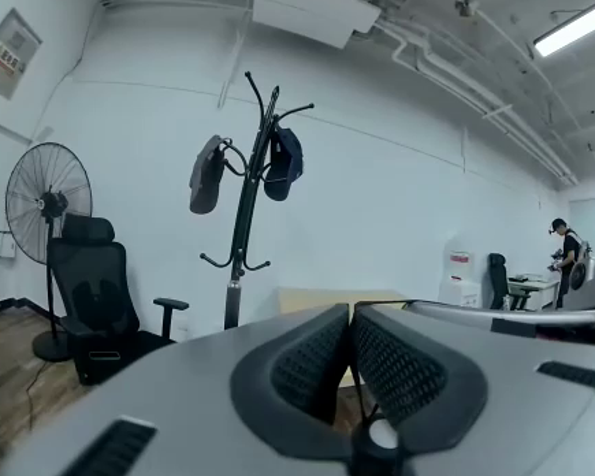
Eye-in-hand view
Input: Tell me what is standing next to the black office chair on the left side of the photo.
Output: A large black pedestal fan is standing next to the office chair.
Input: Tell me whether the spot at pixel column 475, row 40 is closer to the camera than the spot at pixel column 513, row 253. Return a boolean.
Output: true
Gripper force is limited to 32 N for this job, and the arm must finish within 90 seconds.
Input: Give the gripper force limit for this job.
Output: The gripper force limit is 32 N.
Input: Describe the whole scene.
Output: This is a wide-angle view of a white-walled room with a wooden floor and exposed pipes near the ceiling. A black coat rack with two caps stands against the wall, with a pedestal fan and an office chair to its left. On the right, a person in dark clothes and a cap stands near a white desk and another chair.
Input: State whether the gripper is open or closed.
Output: The gripper looks closed, with the tips of its two black textured fingers nearly touching.
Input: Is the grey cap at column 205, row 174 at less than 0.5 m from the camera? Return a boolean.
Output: false
